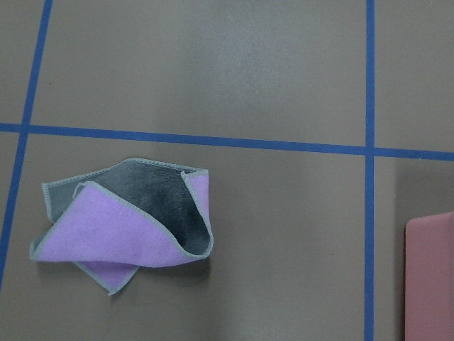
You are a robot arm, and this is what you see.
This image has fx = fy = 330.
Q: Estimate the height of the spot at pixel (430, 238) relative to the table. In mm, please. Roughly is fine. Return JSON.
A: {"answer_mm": 55}
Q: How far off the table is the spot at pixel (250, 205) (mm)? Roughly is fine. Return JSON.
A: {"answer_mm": 0}
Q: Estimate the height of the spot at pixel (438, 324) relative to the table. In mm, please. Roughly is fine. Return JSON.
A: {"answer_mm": 70}
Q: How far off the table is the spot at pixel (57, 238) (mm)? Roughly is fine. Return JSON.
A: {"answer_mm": 44}
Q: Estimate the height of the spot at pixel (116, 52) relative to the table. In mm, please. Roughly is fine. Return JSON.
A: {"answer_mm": 0}
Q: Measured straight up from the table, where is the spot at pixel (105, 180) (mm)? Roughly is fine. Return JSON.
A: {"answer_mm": 25}
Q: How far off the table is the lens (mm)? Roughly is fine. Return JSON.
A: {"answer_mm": 370}
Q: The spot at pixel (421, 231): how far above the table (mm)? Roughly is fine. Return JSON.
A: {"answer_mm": 38}
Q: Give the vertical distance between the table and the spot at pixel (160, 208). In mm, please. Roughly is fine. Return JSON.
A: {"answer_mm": 22}
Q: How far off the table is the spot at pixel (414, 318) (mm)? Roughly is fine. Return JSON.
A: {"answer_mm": 25}
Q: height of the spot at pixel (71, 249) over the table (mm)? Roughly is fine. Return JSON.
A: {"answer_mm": 39}
